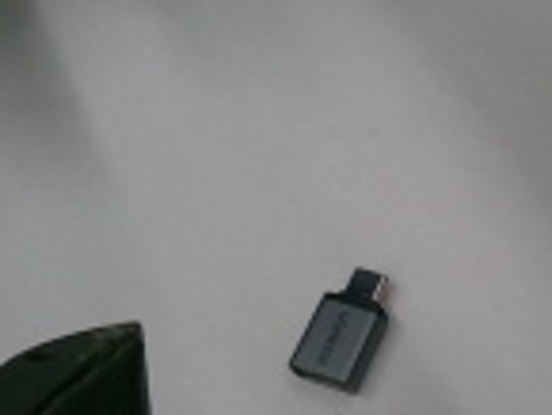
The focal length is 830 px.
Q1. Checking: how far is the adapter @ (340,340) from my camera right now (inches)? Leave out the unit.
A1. 6.7

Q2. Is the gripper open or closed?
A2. It can't be told for sure, because only one dark piece that may be a gripper finger is in view.

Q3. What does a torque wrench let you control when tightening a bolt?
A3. It lets you control how much turning force is applied to the bolt.

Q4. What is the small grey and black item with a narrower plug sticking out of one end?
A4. A USB adapter

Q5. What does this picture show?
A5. A small grey and black USB adapter lies on a plain pale surface, with a dark, blurry shape, probably part of the gripper, in the bottom left corner.

